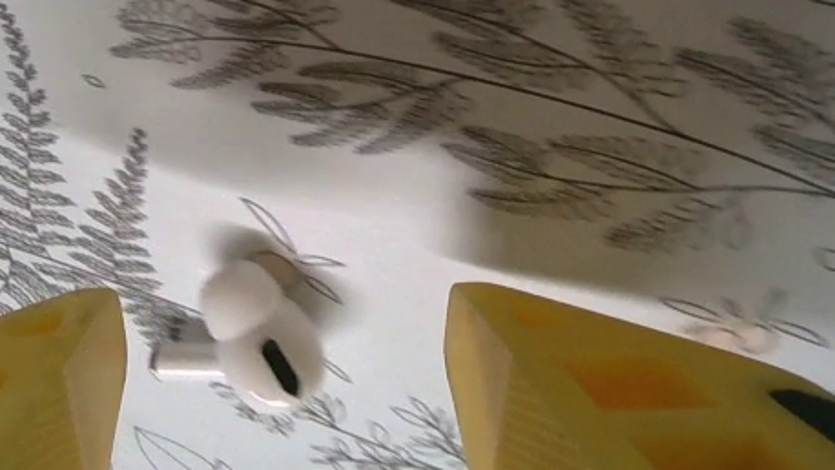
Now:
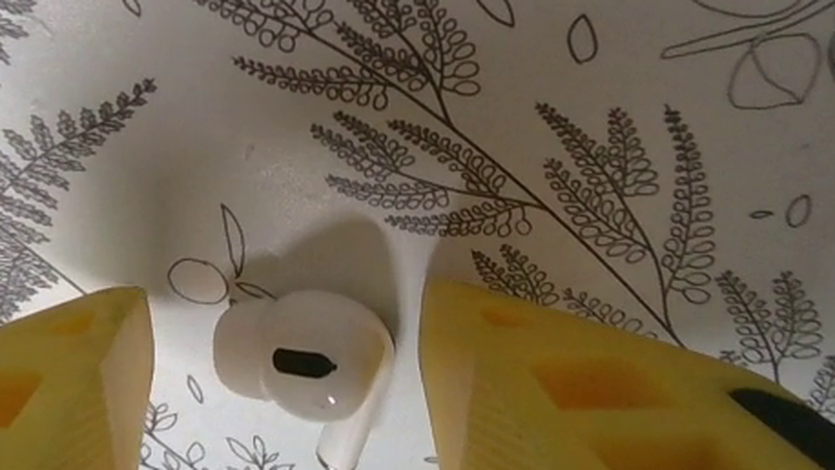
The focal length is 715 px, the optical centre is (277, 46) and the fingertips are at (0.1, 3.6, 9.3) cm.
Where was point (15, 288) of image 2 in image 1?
[166, 332]
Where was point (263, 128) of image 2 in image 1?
[224, 125]
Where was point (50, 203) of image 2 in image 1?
[143, 253]
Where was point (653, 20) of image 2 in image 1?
out of view
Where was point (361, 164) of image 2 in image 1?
[306, 116]
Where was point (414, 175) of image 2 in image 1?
[347, 104]
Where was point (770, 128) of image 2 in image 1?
out of view
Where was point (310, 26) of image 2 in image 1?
[198, 32]
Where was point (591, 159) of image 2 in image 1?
[467, 16]
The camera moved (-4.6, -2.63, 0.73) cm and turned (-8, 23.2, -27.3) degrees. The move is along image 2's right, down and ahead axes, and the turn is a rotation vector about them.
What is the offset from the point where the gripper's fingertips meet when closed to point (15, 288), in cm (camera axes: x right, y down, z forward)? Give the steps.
Match in image 1: (166, 332)
Lens distortion: small
With the camera's turn undone = (166, 332) rotated by (8, -23.2, 27.3) degrees = (-270, 99)
Shift in x = -270 - 15 = -285 px
Pixels from centre = -270 - 277 = -547 px
Depth = (focal length * move right - pixels from centre * move ahead) / shift = (715 * (-4.6) - (-547) * 0.73) / (-285) = (-3289 - (-399.31)) / (-285) = -2889.69 / (-285) = 10.1 cm
Right of the camera = (x - centre x) * depth / focal length = (15 - 277) * 10.1 / 715 = -3.7 cm
Down from the camera = (y - centre y) * depth / focal length = (288 - 46) * 10.1 / 715 = 3.4 cm
From the fingertips = (right, down, depth) - fingertips = (-3.7, 3.4, 10.1) - (0.1, 3.6, 9.3) = (-3.8, -0.2, 0.8) cm
Would closing now pinch that exact spot? maybe
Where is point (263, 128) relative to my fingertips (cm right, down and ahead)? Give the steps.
Match in image 1: (224, 125)
Lens distortion: small
With the camera's turn undone = (224, 125) rotated by (8, -23.2, 27.3) degrees = (-93, -81)
Shift in x = -93 - 263 = -356 px
Pixels from centre = -93 - 277 = -370 px
Depth = (focal length * move right - pixels from centre * move ahead) / shift = (715 * (-4.6) - (-370) * 0.73) / (-356) = (-3289 - (-270.1)) / (-356) = -3018.9 / (-356) = 8.5 cm
Right of the camera = (x - centre x) * depth / focal length = (263 - 277) * 8.5 / 715 = -0.2 cm
Down from the camera = (y - centre y) * depth / focal length = (128 - 46) * 8.5 / 715 = 1.0 cm
From the fingertips = (right, down, depth) - fingertips = (-0.2, 1.0, 8.5) - (0.1, 3.6, 9.3) = (-0.3, -2.6, -0.8) cm
Would closing now pinch that exact spot? no
